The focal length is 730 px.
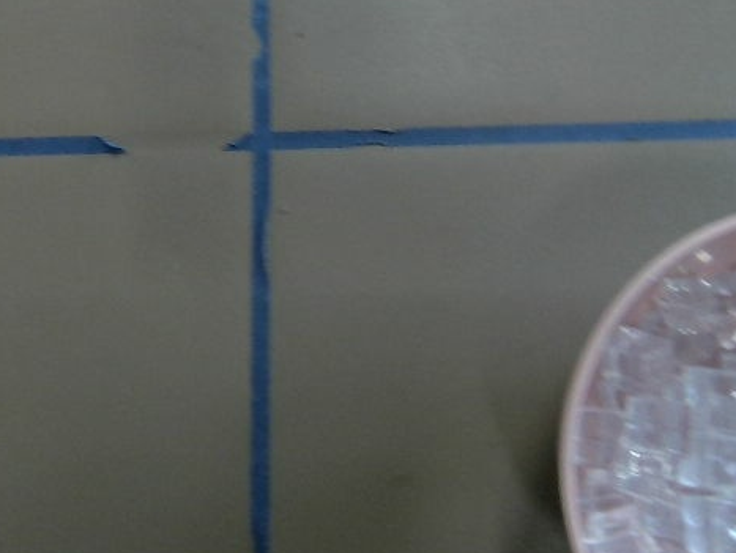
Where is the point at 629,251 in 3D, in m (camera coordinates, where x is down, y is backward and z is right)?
(-0.013, -0.372, 0.131)

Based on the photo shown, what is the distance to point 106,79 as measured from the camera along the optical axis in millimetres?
385

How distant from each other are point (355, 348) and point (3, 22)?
26.4 centimetres

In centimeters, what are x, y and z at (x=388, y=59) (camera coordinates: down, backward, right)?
(-11.6, -38.4, 1.1)

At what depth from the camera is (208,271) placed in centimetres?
37.5

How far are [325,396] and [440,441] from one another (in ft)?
0.200

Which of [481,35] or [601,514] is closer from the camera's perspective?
[601,514]

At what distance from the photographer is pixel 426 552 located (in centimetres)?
36.0

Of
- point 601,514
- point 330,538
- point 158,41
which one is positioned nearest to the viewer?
point 601,514

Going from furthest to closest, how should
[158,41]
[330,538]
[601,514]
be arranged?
[158,41]
[330,538]
[601,514]

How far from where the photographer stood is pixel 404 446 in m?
0.365

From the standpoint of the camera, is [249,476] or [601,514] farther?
[249,476]

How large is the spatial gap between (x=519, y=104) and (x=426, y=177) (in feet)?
0.203

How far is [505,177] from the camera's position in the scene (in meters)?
0.377

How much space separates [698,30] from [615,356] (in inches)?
7.29

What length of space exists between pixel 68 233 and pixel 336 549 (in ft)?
0.694

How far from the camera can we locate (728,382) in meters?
0.306

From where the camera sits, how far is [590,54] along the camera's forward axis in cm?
38.2

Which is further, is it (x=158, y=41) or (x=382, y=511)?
(x=158, y=41)

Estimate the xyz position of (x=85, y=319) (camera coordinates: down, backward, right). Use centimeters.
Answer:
(2.2, -37.4, -14.6)

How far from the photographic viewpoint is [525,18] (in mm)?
385

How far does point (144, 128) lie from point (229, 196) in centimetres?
6.0

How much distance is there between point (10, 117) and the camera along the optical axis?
0.384 m
